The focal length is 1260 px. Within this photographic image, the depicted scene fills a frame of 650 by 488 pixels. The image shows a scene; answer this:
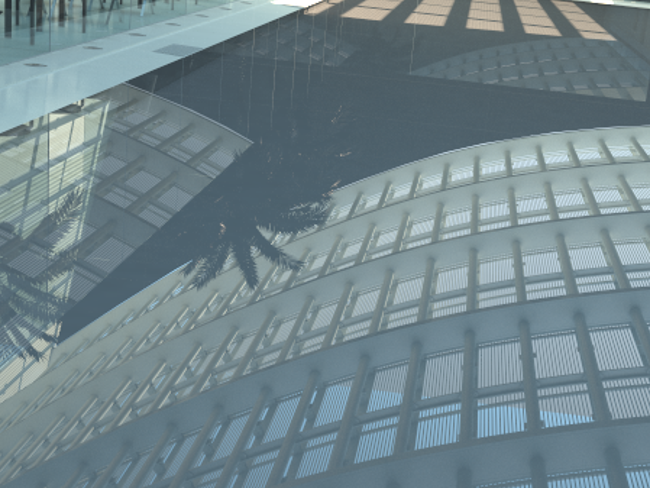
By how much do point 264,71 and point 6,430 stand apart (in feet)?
30.8

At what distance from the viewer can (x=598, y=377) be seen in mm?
4664

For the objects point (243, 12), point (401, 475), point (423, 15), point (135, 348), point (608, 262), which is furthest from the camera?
point (423, 15)

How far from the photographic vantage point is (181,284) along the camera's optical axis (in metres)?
5.35

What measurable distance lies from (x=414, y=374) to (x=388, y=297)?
96 cm

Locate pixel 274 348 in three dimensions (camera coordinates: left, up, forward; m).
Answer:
(0.19, -0.39, 4.66)

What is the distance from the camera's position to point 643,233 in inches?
283

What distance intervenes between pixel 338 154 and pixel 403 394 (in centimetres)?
457

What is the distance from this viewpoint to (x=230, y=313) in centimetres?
503

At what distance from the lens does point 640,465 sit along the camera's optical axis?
3.87 meters

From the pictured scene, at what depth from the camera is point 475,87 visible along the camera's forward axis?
13297 mm

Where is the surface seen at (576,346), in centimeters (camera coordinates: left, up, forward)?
(-101, -41, 500)

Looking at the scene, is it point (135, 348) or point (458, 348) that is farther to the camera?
point (458, 348)

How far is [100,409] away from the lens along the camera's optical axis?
394 cm

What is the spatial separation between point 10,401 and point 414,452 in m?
1.26

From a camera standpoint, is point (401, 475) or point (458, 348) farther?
point (458, 348)

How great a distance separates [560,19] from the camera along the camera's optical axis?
26378mm

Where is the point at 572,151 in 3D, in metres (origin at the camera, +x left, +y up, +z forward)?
(-1.92, 0.71, 9.84)

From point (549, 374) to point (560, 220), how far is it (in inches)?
110

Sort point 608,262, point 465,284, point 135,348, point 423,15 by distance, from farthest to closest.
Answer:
1. point 423,15
2. point 608,262
3. point 465,284
4. point 135,348

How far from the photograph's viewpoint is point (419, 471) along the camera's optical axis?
12.1 feet

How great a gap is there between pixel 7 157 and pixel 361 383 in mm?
3886

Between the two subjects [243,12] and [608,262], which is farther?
[243,12]
